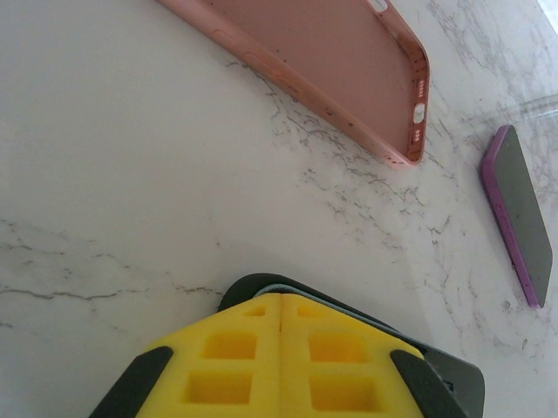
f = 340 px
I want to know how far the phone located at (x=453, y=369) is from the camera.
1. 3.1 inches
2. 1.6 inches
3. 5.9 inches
3.
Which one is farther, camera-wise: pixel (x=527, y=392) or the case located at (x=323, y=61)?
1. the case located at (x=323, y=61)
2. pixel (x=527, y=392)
2.
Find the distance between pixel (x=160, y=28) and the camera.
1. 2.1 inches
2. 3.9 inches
2.
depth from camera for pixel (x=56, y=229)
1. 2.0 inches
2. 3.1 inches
2.
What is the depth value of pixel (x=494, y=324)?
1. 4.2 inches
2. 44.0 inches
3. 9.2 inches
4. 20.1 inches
3.
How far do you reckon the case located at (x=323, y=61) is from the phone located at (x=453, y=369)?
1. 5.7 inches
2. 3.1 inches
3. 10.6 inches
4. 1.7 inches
1.
